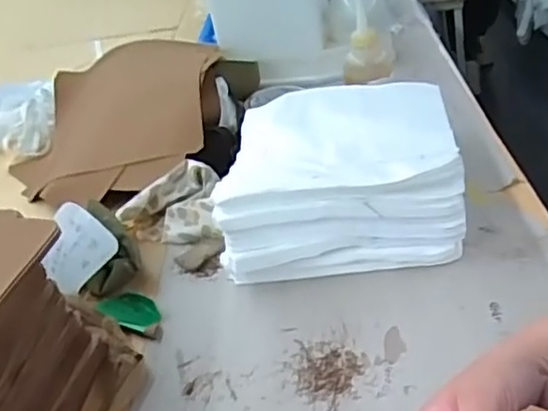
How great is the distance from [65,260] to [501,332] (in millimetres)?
381

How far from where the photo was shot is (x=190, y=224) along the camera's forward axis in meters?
0.647

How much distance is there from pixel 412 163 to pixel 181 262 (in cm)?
24.6

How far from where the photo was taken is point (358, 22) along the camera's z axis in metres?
0.719

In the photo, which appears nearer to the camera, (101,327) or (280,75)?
(101,327)

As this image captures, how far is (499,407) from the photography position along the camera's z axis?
1.097 ft

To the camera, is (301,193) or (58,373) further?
(301,193)

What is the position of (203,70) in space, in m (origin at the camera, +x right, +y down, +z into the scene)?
(-0.080, -0.155, 0.757)

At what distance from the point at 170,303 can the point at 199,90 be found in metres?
0.270

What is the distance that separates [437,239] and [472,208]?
0.081 metres

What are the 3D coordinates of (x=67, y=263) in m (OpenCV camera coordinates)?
(-0.182, 0.053, 0.576)

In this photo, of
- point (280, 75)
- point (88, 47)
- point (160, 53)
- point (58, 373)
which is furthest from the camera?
point (88, 47)

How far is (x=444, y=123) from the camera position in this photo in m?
0.593

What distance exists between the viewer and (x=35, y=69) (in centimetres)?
128.0

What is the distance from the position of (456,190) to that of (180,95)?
353mm

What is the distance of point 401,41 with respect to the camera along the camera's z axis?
1.020 m

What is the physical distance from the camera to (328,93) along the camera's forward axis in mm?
690

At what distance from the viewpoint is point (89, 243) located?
57.5 centimetres

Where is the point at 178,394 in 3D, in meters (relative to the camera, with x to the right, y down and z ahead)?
(-0.073, 0.147, 0.484)

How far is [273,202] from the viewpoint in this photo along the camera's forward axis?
0.524m

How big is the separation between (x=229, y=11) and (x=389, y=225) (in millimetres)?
524

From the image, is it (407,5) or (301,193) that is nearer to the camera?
(301,193)

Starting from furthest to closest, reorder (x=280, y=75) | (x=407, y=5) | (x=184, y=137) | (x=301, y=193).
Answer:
(x=407, y=5)
(x=280, y=75)
(x=184, y=137)
(x=301, y=193)
